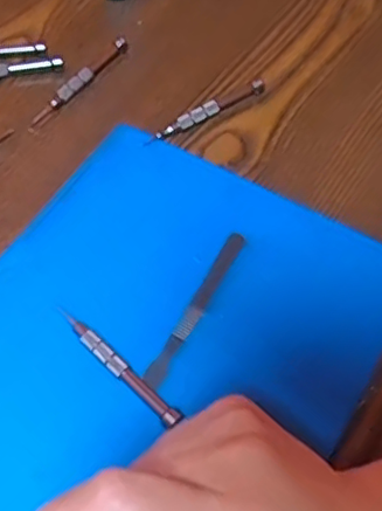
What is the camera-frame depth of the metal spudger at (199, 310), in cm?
41.1
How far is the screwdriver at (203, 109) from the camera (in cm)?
49.4
